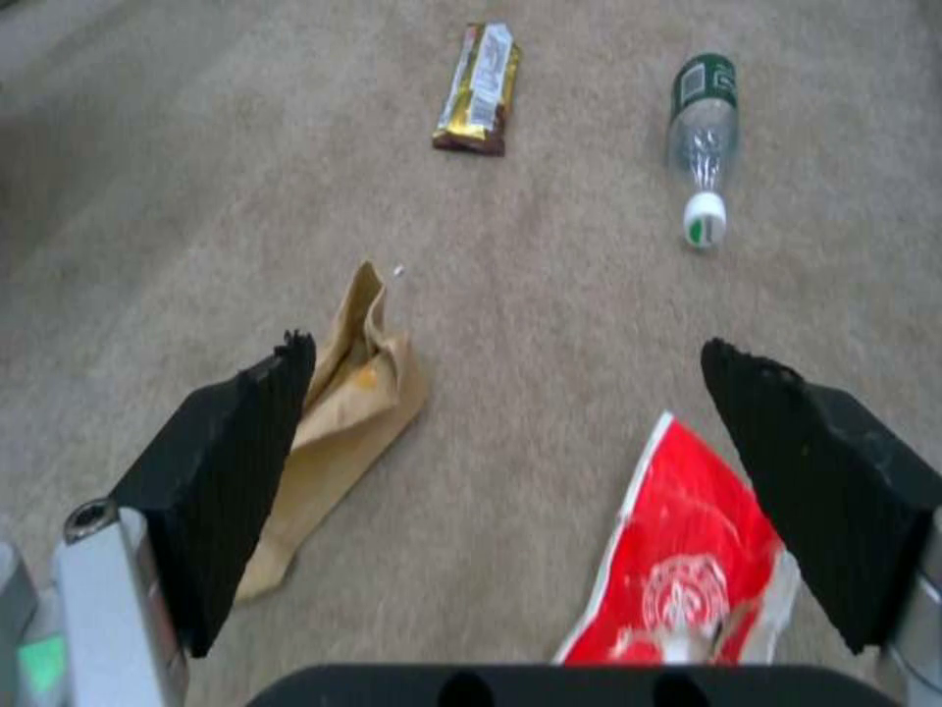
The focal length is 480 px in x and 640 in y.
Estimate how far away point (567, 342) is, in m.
0.364
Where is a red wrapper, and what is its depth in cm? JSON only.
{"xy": [688, 549], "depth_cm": 24.9}
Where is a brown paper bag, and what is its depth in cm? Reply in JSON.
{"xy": [339, 422], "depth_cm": 26.7}
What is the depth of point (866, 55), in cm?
56.1
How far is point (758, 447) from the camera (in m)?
0.105
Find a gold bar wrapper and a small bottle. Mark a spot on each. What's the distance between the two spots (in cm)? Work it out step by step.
Gold bar wrapper: at (478, 87), depth ≈ 49.7 cm
Small bottle: at (703, 137), depth ≈ 41.5 cm
Difference in the image plane ≈ 20.6 cm
Depth difference = 49.7 − 41.5 = 8.2 cm
Straight-line distance = √(difference in the image plane² + depth difference²) = √(20.6² + 8.2²) = 22.2 cm
